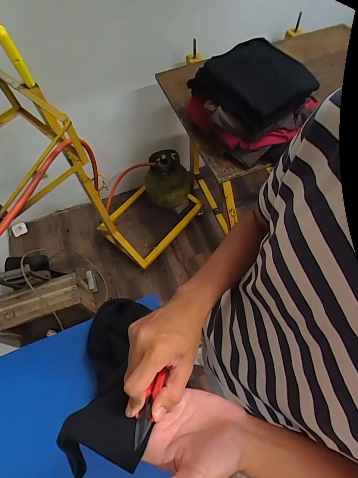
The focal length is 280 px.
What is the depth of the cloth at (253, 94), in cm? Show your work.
Edges: (212, 57), (280, 121)
Actual size ≈ 28.7 cm
Size in the image = sqrt((280 - 212)^2 + (121 - 57)^2) = 93 px
Distance from the camera = focal length * actual size / size in the image = 280 * 28.7 / 93 = 86.4 cm
